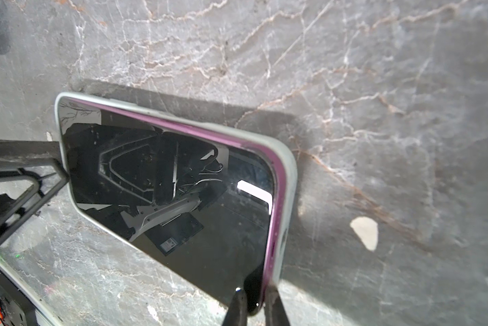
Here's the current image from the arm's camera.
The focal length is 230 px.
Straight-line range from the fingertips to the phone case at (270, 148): 5.9 centimeters.
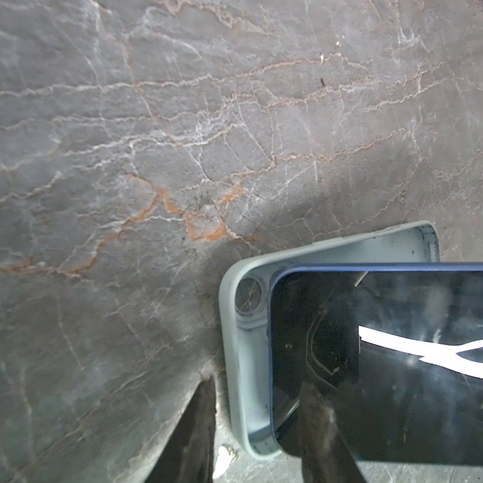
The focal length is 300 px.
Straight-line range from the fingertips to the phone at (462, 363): 7.9 centimeters.
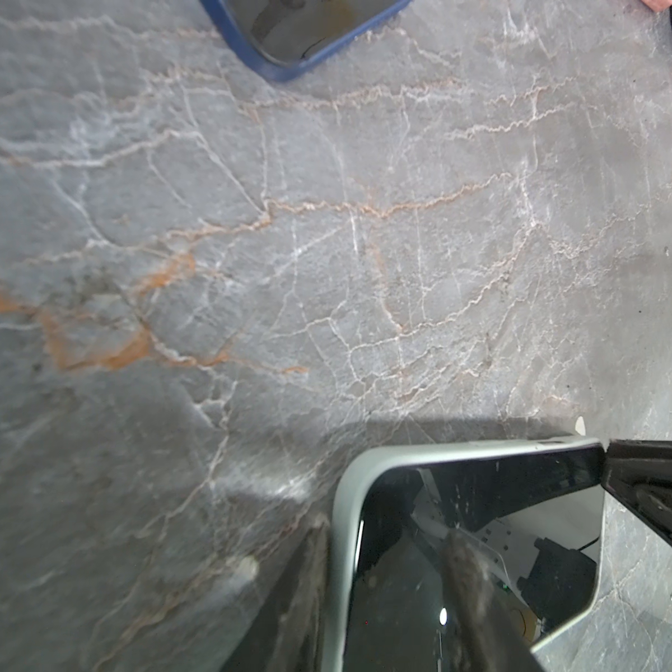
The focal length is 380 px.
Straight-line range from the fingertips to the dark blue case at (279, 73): 11.1 centimeters.
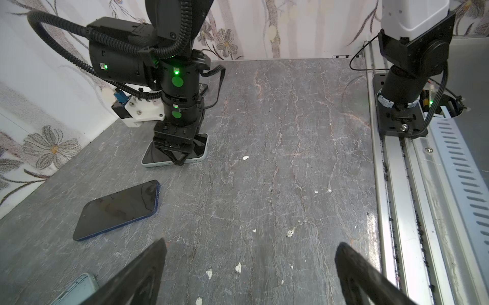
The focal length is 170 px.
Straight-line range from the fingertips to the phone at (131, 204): 31.8 centimeters.
